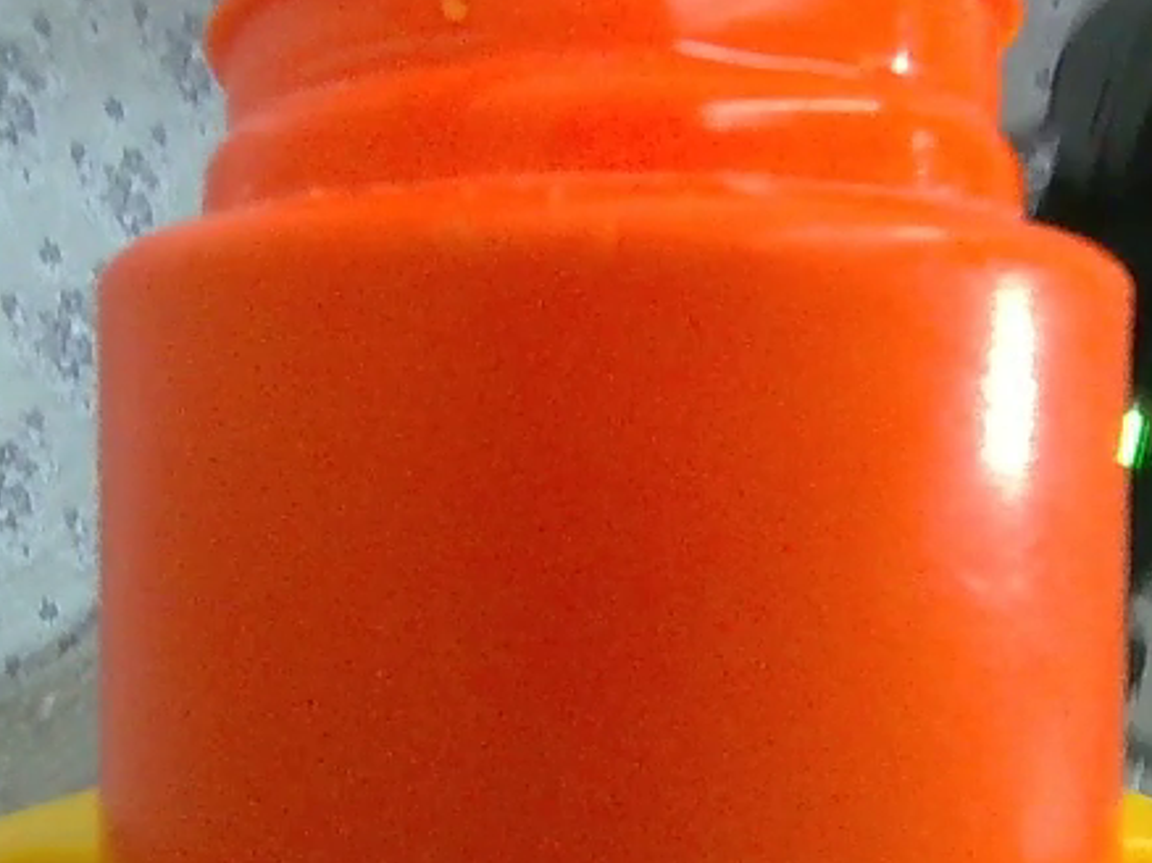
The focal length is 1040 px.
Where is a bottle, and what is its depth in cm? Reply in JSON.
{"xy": [614, 393], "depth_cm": 4.5}
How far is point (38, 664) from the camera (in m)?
0.570
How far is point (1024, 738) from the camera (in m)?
0.050
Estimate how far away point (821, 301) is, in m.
0.046
